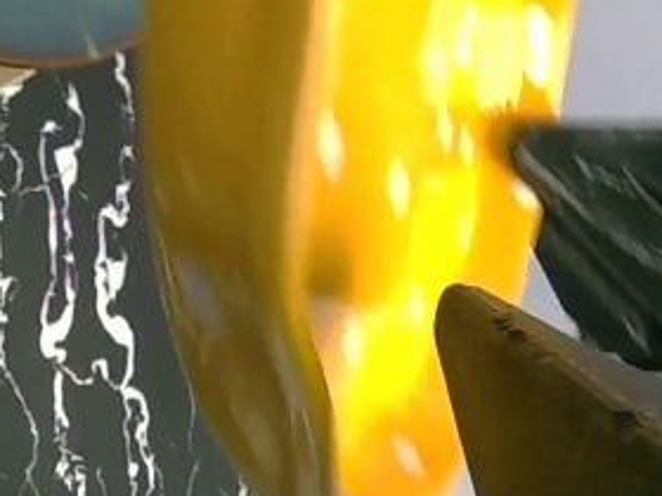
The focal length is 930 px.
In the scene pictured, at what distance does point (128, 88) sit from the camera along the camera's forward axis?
0.44 meters

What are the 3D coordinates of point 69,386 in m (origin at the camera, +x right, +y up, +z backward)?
(-0.117, -0.062, -0.405)

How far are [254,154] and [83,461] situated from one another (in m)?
0.34

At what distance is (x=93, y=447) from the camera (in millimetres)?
422

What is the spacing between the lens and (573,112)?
0.74 metres

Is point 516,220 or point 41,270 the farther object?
point 41,270

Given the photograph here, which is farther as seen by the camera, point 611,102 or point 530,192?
point 611,102

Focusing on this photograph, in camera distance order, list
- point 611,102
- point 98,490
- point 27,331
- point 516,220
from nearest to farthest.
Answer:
point 516,220
point 27,331
point 98,490
point 611,102

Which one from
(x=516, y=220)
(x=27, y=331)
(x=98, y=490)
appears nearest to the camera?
(x=516, y=220)

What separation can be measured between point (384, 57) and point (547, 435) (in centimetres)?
7.8

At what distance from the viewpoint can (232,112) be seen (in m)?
0.11

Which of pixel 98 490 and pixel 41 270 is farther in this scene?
pixel 98 490

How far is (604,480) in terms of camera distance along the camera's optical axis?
9.9 cm

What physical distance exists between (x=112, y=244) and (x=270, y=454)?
0.31 meters

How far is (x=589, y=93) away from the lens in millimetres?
737

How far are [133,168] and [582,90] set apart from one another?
42.0 centimetres

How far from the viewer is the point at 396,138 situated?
0.578 ft

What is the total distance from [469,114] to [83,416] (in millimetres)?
263

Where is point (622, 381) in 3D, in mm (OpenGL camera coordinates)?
(31, -14, -108)

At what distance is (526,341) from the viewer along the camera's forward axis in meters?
0.12

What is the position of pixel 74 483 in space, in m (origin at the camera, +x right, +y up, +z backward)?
(-0.116, -0.107, -0.411)

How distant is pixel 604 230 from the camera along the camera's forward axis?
25.3cm

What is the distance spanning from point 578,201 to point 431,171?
62mm
